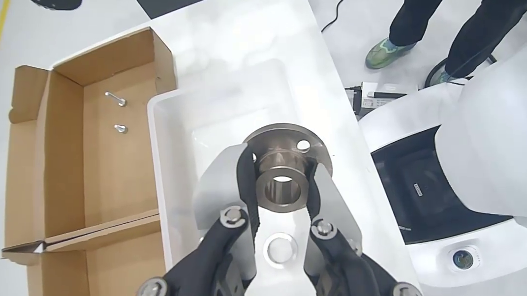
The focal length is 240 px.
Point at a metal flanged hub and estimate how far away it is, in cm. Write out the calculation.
Location: (284, 150)
Opposite edges: (282, 123), (300, 208)
Size in the image = √((300 - 282)² + (208 - 123)²) = 87 px
Physical size ≈ 4.7 cm
Distance = focal length · physical size / size in the image = 240 · 4.7 / 87 = 13.0 cm
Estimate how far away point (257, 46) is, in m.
0.432
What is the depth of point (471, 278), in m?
0.581
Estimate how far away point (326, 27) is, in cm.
126.5
